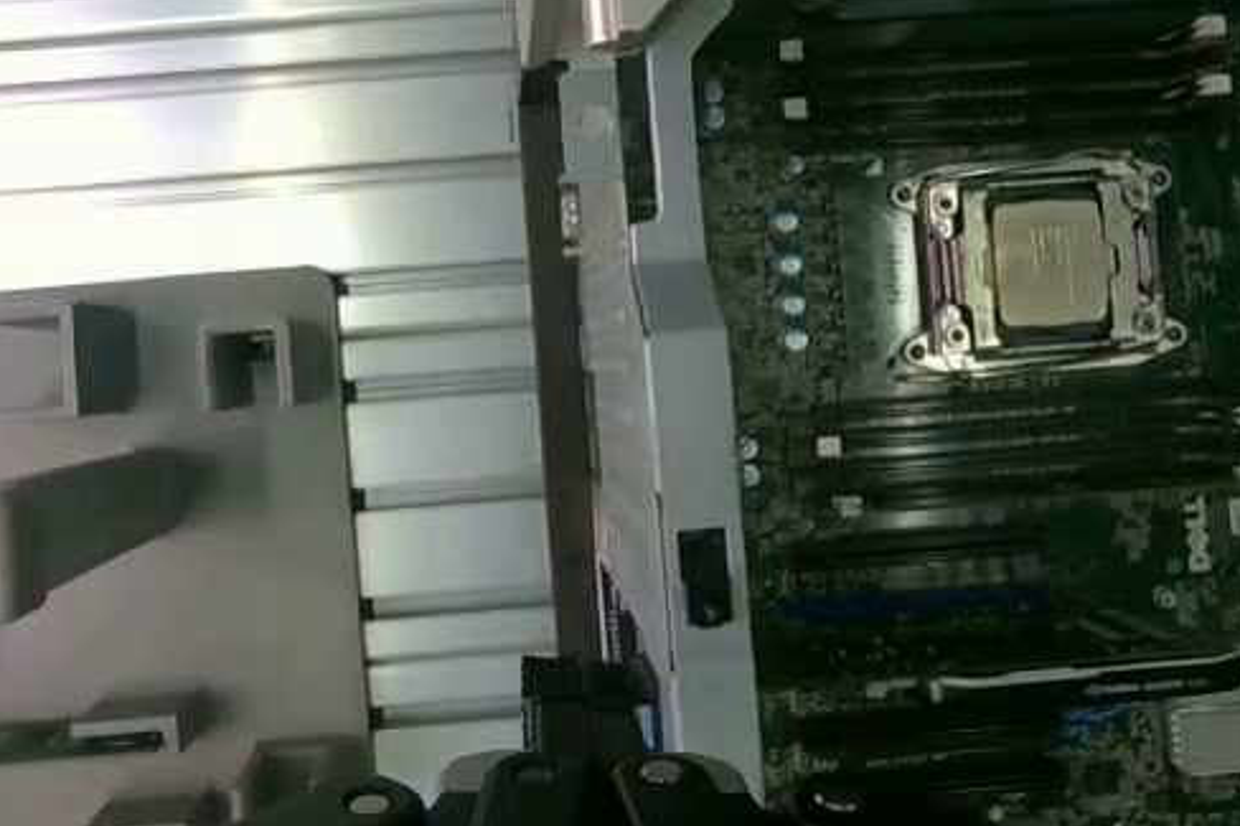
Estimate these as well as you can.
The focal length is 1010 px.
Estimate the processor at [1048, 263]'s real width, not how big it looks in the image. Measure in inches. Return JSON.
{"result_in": 1.6}
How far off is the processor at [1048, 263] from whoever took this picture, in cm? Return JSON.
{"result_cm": 35.0}
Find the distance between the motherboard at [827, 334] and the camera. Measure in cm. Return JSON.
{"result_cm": 35.4}
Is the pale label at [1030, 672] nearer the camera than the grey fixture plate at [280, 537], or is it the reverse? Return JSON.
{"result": "pale label"}
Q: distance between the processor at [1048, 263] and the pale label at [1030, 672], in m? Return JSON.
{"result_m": 0.143}
